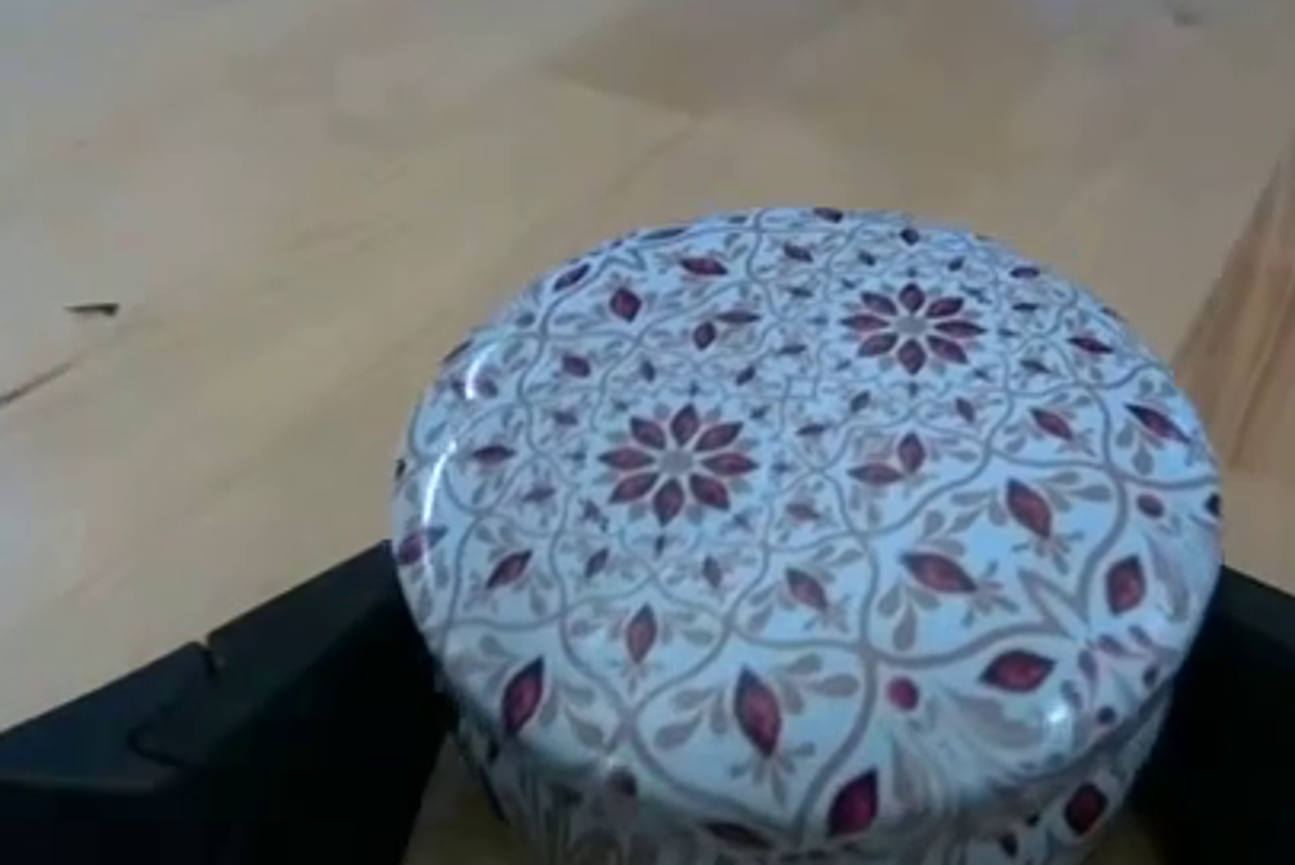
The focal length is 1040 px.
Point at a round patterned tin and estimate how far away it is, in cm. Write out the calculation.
Position in the image: (808, 550)
Endpoints: (400, 577), (1216, 577)
Size in the image = 1216 - 400 = 816 px
Real size ~ 6.1 cm
Distance = focal length * real size / size in the image = 1040 * 6.1 / 816 = 7.8 cm
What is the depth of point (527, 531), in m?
0.080
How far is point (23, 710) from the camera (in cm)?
10.6
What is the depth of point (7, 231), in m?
0.176
